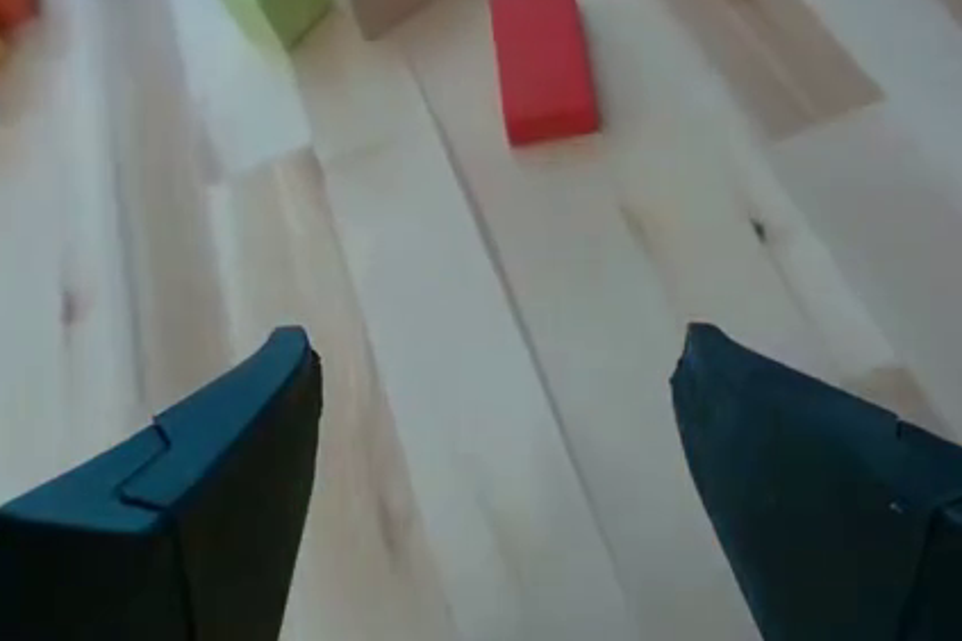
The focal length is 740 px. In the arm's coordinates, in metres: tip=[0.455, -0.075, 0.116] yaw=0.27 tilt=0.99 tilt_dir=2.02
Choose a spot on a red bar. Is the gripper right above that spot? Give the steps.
Red bar: at (542, 57)
Going straight down, the gripper lands at: (574, 531)
Error right in the picture ≈ 0.009 m (measured in the arm's xy plane; from this camera angle, the point appears left of the landing spot)
Error up in the picture ≈ 0.146 m
Picture right, in the arm's axes = (cos(yaw), sin(yaw)) = (cos(0.27), sin(0.27)) = (0.964, 0.267)
Picture up, in the arm's axes = (-sin(yaw), cos(yaw)) = (-0.267, 0.964)
Move = error right × picture right + error up × picture up = 0.009 × (0.964, 0.267) + 0.146 × (-0.267, 0.964) = (-0.030, 0.143) m
Goal = tip + move = (0.455, -0.075) + (-0.030, 0.143) = (0.425, 0.068) m
Length of the move = √((-0.030)² + 0.143²) = 0.146 m
Lined up (within 0.02 m)? 0.146 ≥ 0.02, so no
